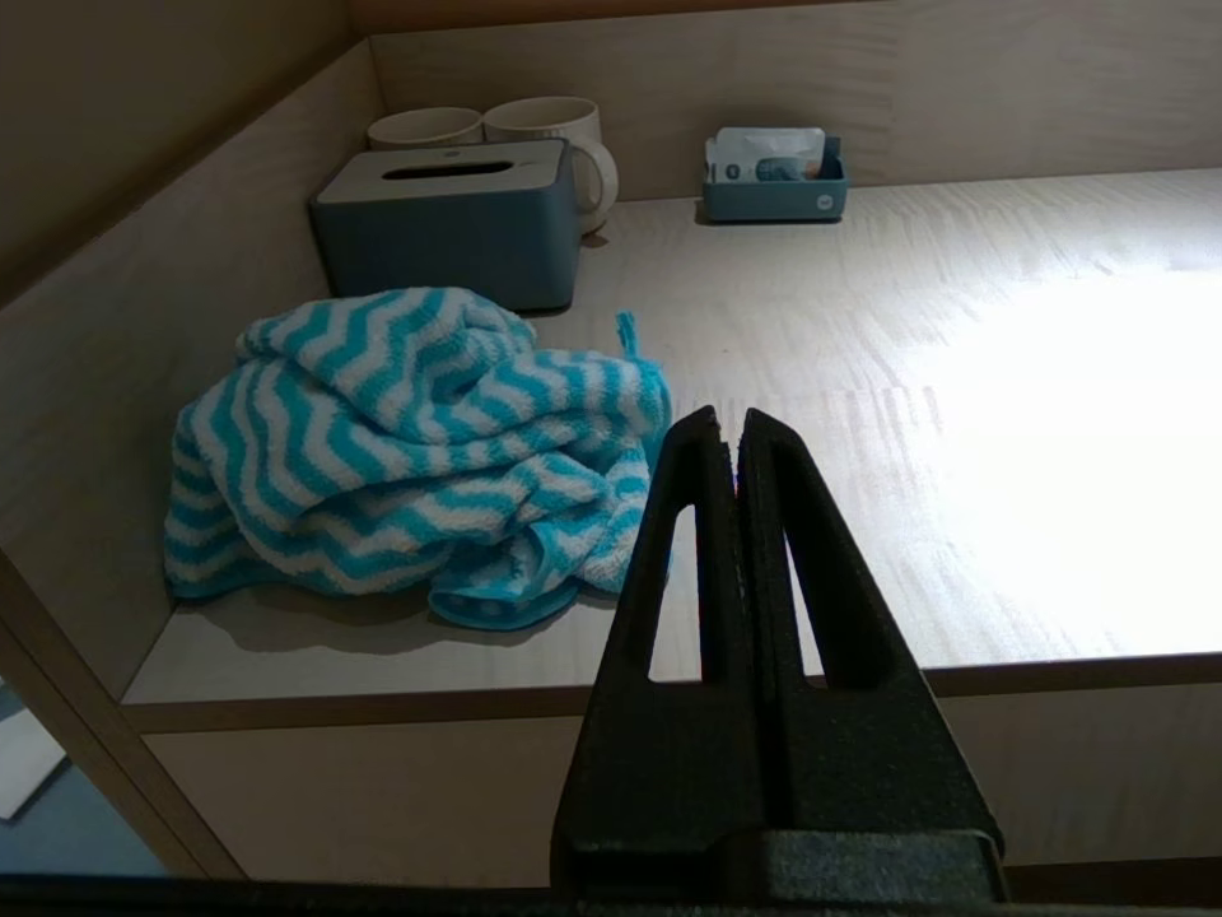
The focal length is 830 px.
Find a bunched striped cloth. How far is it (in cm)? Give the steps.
Pixel: (410, 445)
Opposite edges: (405, 589), (436, 288)
Size in pixels = √((436 - 405)² + (589 - 288)²) = 303 px
Real size ≈ 12.5 cm
Distance = focal length · real size / size in pixels = 830 · 12.5 / 303 = 34.2 cm
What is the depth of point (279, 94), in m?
0.500
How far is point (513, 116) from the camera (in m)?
0.645
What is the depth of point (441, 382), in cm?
35.3
